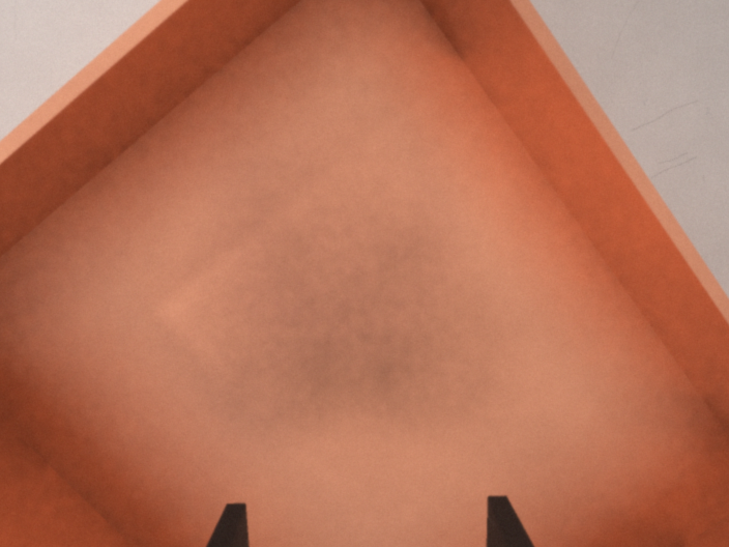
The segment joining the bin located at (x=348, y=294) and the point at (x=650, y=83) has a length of 125 mm.
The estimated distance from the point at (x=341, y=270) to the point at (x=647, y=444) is 133 mm.
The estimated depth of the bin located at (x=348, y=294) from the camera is 179 mm.
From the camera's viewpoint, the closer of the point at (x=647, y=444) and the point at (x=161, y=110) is the point at (x=161, y=110).
